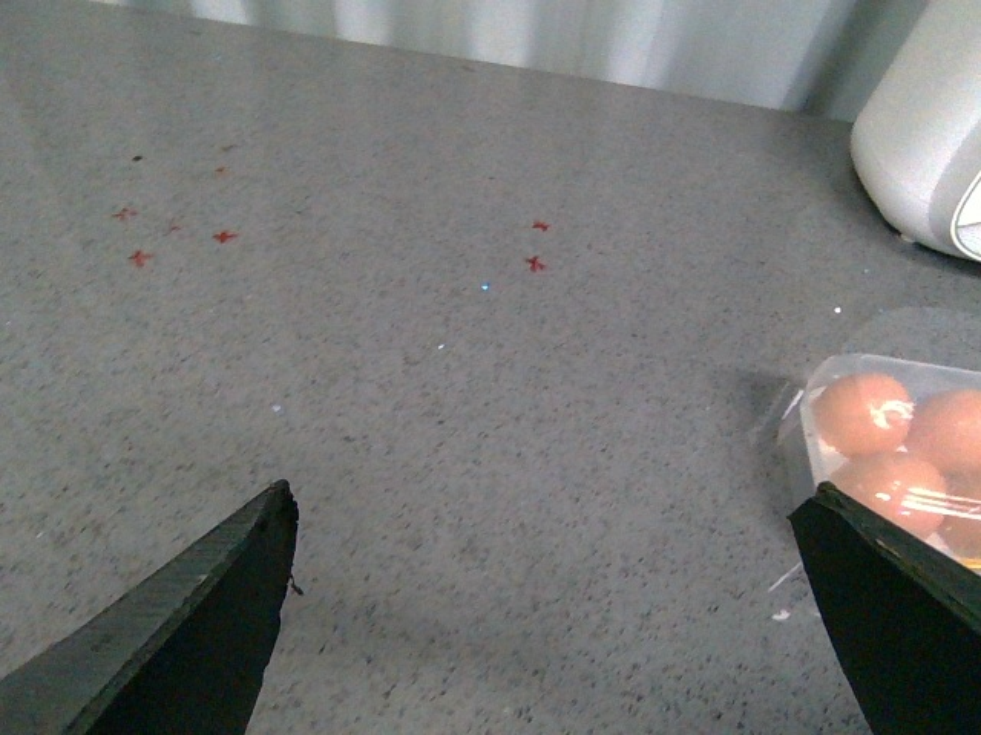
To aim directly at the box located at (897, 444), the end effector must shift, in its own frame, down.
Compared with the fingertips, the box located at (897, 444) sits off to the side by 7 in right.
